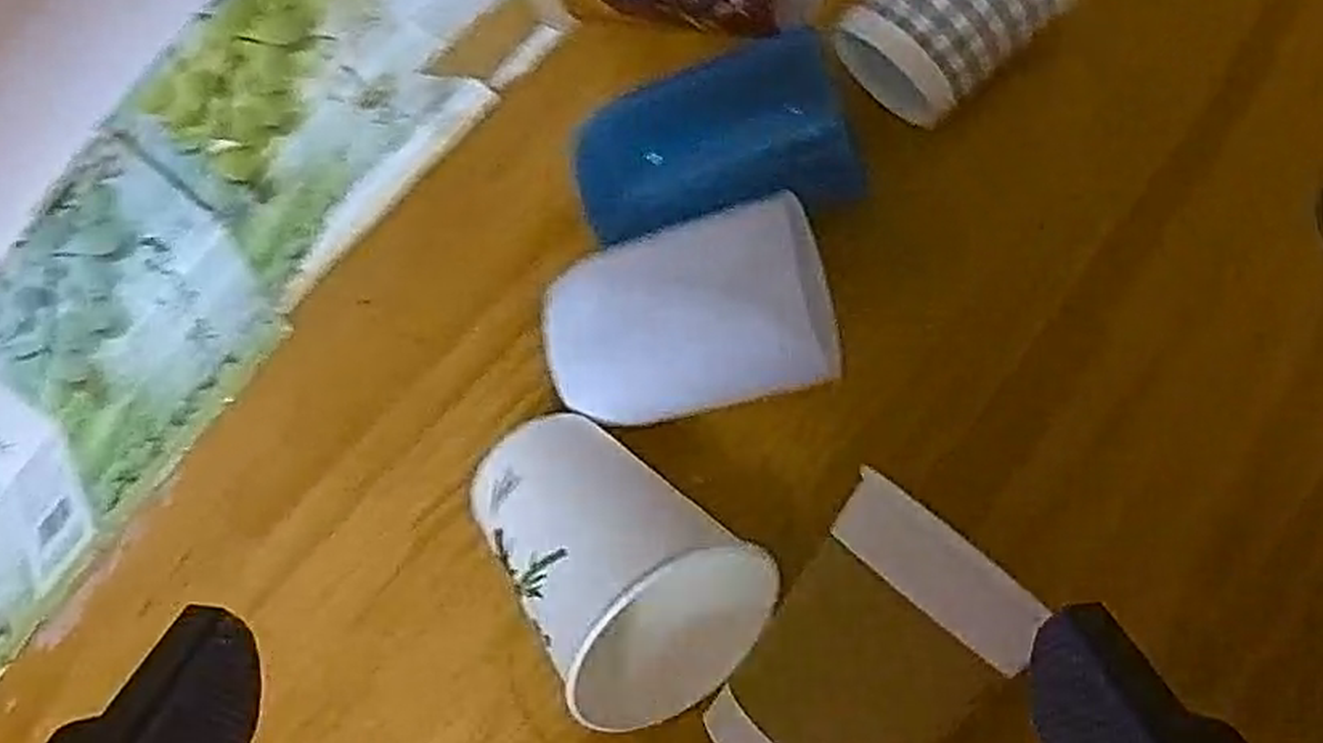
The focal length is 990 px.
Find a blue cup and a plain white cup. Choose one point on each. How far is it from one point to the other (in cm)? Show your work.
Blue cup: at (715, 135), depth ~ 33.9 cm
Plain white cup: at (691, 320), depth ~ 31.2 cm
Offset in the image plane ~ 6.6 cm
Depth offset = 33.9 - 31.2 = 2.7 cm
Distance = sqrt(offset in the image plane**2 + depth offset**2) = sqrt(6.6**2 + 2.7**2) = 7.1 cm
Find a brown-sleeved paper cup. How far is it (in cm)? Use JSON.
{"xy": [867, 657], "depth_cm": 23.4}
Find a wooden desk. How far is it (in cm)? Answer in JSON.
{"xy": [1116, 296], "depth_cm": 31.1}
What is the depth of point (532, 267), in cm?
42.0
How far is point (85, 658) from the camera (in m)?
0.421
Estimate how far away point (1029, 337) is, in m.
0.318
